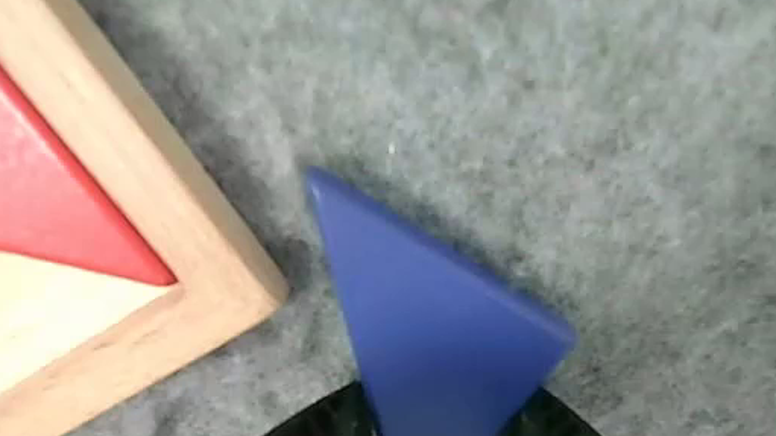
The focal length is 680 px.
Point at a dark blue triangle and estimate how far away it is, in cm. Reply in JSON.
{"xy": [433, 331], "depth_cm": 10.2}
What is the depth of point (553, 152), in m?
0.102
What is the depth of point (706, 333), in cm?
11.5
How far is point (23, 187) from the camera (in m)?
0.095
